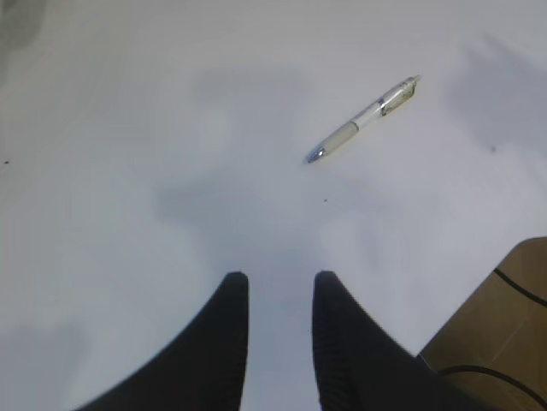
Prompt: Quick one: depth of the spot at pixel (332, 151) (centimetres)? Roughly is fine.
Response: Looks like 35 centimetres.

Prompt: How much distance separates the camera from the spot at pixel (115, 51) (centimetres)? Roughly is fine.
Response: 35 centimetres from the camera.

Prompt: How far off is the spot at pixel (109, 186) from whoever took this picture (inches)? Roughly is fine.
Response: Approximately 12 inches.

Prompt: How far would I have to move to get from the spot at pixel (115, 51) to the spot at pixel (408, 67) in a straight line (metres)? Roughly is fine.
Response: It's about 0.27 metres.

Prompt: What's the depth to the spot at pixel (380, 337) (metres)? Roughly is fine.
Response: It's roughly 0.08 metres from the lens.

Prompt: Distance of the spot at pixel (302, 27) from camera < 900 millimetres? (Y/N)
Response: Y.

